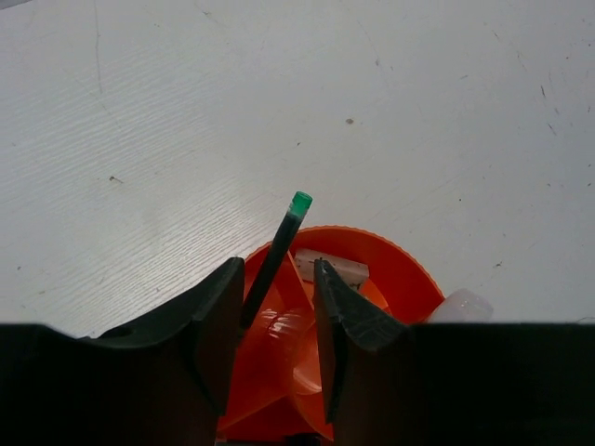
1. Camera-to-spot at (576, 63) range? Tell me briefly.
The depth at the spot at (576, 63) is 411 millimeters.
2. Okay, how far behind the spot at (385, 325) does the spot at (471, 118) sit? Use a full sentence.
Depth-wise, the spot at (471, 118) exceeds the spot at (385, 325) by 283 millimeters.
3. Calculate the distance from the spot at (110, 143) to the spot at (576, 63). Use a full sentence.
The actual distance between the spot at (110, 143) and the spot at (576, 63) is close to 498 millimeters.
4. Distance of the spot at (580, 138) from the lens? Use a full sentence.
Along the camera's viewing axis, the spot at (580, 138) is 388 millimeters out.
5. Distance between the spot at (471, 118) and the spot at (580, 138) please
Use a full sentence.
Measured in 3D, the distance from the spot at (471, 118) to the spot at (580, 138) is 133 millimeters.
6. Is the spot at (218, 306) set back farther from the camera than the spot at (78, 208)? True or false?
False.
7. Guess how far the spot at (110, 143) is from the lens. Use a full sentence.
The camera sees the spot at (110, 143) at a depth of 283 millimeters.
